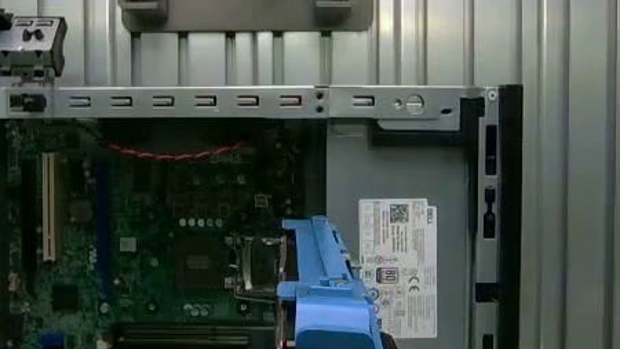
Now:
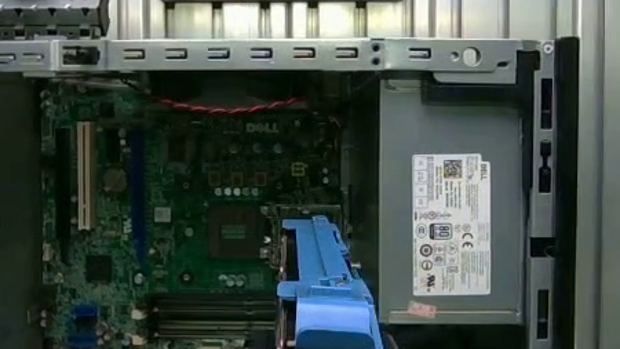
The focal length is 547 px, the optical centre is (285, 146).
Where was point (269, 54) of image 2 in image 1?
[213, 102]
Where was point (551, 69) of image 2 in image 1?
[496, 116]
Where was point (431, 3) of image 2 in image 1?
[397, 32]
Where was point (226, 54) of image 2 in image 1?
[171, 102]
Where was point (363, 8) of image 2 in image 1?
[328, 37]
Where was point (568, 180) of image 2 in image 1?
[512, 225]
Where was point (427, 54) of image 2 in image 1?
[371, 102]
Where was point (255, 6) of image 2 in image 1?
[221, 35]
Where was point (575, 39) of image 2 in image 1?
[519, 86]
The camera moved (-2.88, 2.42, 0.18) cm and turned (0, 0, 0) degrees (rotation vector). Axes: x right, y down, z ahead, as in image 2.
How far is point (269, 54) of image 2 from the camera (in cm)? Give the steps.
Same point in image 1: (213, 102)
Lens distortion: small
With the camera's turn undone = (213, 102) rotated by (0, 0, 0) degrees = (213, 102)
Disparity in x = 213 - 269 = -56 px
Pixels from centre = 213 - 285 = -72 px
Depth = (focal length * move right - pixels from centre * move ahead) / disparity = (547 * (-2.88) - (-72) * 0.18) / (-56) = (-1575.36 - (-12.96)) / (-56) = -1562.4 / (-56) = 27.9 cm
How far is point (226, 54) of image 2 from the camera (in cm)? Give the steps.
Same point in image 1: (171, 102)
Lens distortion: small
With the camera's turn undone = (171, 102) rotated by (0, 0, 0) degrees = (171, 102)
Disparity in x = 171 - 226 = -55 px
Pixels from centre = 171 - 285 = -114 px
Depth = (focal length * move right - pixels from centre * move ahead) / disparity = (547 * (-2.88) - (-114) * 0.18) / (-55) = (-1575.36 - (-20.52)) / (-55) = -1554.84 / (-55) = 28.3 cm
